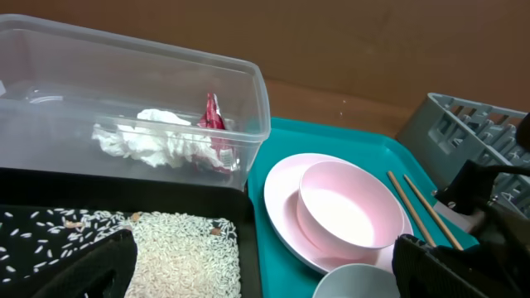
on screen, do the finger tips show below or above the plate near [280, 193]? Below.
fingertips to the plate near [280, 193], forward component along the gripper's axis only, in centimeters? 20.5
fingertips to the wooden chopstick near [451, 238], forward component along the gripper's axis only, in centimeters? 19.4
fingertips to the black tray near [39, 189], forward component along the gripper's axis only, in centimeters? 13.1
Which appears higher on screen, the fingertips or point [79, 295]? The fingertips.
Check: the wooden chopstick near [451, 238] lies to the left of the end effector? No.
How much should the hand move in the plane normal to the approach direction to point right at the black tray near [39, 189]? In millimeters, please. left: 207, then down: 67
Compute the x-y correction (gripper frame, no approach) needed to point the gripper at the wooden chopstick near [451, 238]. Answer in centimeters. right: 24.6, then down: 18.9
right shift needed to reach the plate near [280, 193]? Yes.
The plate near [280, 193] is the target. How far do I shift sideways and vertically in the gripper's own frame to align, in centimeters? right: 1.8, then down: 12.3
